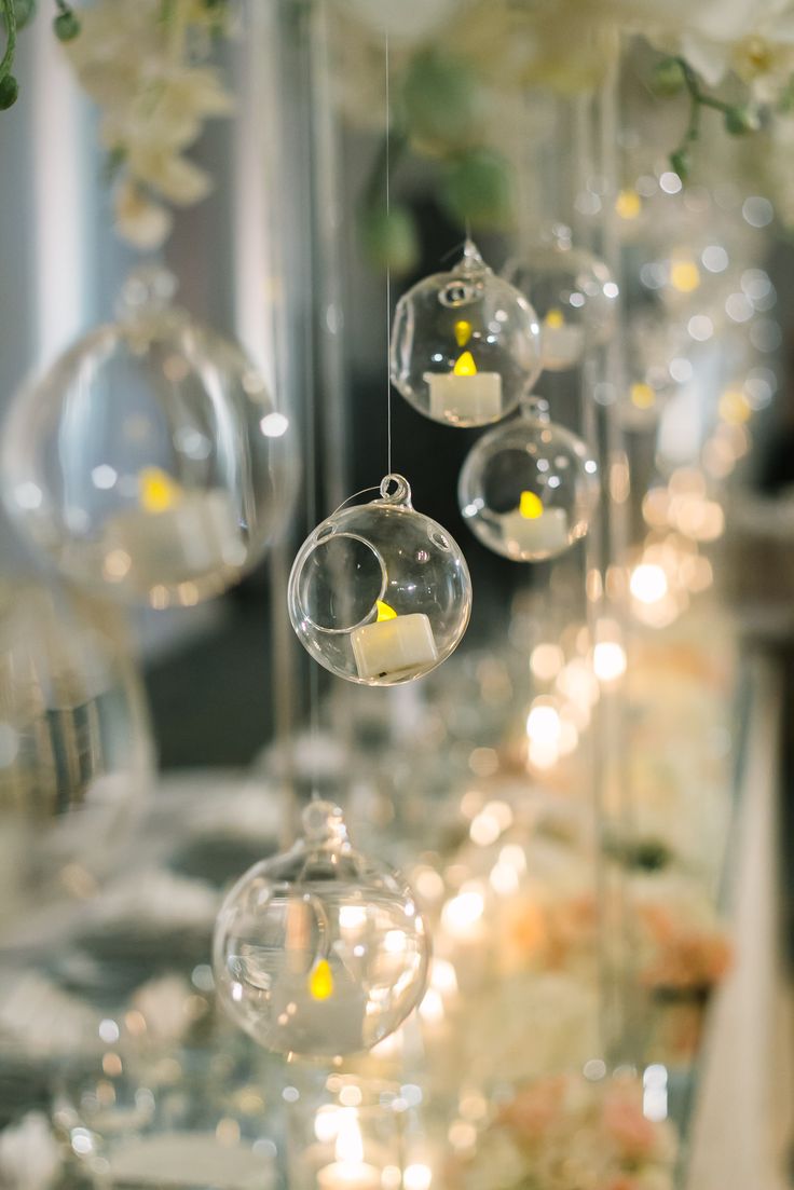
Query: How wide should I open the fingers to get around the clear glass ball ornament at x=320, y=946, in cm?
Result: 7.9 cm
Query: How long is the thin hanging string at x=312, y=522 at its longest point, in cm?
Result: 35.8 cm
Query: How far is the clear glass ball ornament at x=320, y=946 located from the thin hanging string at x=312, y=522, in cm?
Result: 19.2 cm
